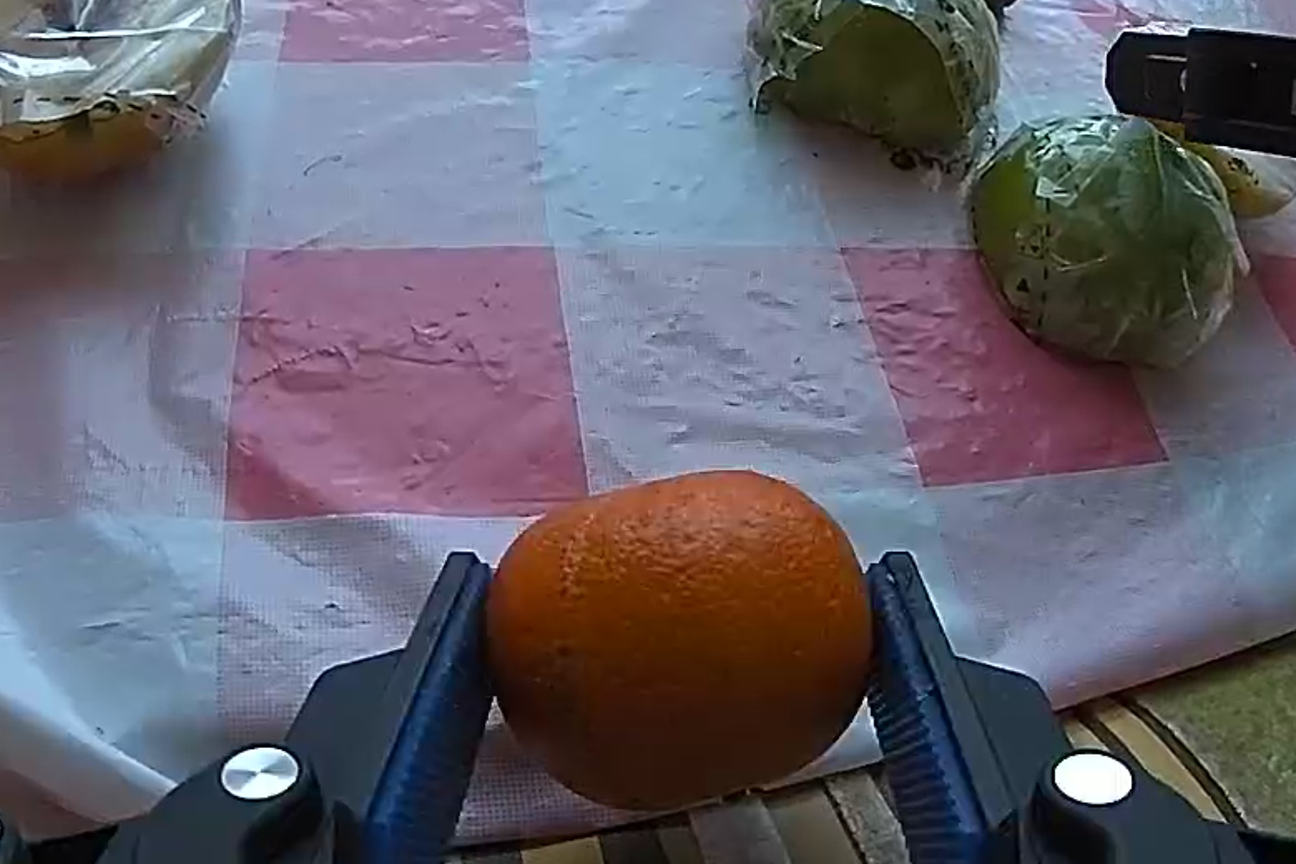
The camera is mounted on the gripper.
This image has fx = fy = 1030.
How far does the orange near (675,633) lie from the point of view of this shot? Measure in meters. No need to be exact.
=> About 0.10 meters from the camera.
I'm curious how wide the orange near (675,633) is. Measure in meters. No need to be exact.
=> Best guess: 0.04 meters.
